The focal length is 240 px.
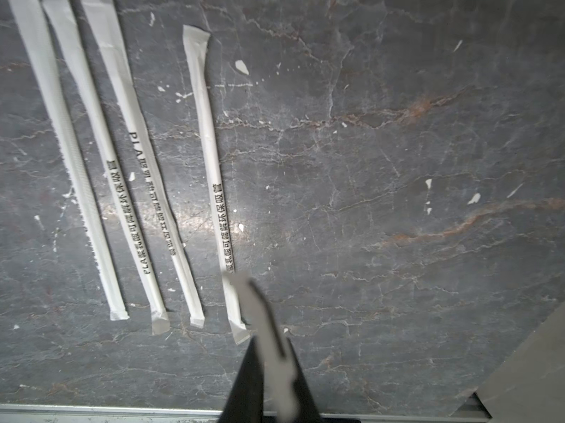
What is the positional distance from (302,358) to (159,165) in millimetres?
247

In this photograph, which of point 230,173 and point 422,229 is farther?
point 422,229

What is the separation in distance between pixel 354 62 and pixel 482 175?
0.14m

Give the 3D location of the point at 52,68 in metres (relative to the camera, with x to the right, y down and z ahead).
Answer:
(-0.131, -0.076, 0.130)

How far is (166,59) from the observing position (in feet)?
0.44

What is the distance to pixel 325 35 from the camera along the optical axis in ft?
0.46

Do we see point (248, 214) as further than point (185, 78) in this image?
Yes

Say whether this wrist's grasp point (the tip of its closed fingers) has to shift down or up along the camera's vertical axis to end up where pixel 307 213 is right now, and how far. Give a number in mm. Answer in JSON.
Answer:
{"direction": "up", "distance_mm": 49}

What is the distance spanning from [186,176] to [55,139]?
0.08 m

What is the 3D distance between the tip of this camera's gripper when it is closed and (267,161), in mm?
112

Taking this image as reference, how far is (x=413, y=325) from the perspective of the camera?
0.890 ft

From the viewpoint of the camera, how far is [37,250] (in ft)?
0.59

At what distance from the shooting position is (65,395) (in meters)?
0.26

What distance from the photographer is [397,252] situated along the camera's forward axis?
22.1 cm

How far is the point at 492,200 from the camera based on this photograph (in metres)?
0.21

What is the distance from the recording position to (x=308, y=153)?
6.70 inches

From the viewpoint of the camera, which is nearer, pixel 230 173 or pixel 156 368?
pixel 230 173

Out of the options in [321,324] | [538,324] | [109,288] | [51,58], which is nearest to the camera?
[51,58]

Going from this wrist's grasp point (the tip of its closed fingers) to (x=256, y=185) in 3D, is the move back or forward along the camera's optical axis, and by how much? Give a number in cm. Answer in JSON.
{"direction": "forward", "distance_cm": 8.1}

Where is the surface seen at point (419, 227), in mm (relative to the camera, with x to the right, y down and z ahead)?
(118, 13, 211)

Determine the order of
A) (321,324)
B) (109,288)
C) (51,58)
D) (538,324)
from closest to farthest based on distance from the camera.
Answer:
(51,58) → (109,288) → (321,324) → (538,324)

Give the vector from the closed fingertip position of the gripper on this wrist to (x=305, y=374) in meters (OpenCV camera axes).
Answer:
(0.031, 0.136, 0.197)

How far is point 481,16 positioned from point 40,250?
34.0cm

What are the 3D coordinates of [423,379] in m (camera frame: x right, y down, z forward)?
(0.188, 0.210, 0.325)

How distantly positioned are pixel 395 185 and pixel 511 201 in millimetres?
109

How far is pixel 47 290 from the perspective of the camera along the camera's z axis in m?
0.20

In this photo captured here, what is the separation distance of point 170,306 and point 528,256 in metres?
0.35
